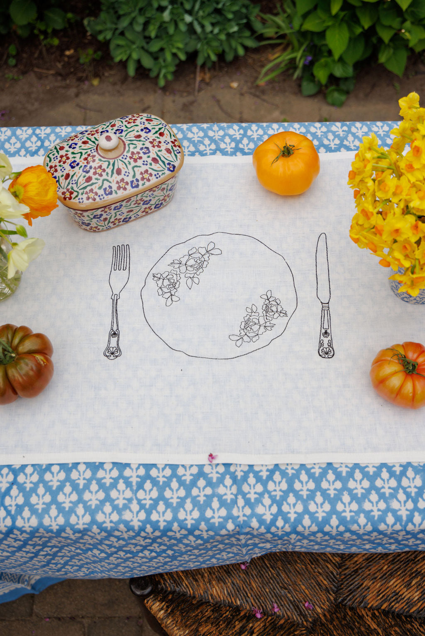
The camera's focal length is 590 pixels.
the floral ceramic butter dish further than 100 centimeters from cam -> No
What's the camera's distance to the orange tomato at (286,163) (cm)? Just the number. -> 79.0
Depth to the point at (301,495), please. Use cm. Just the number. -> 69.6
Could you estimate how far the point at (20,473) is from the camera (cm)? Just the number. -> 70.3
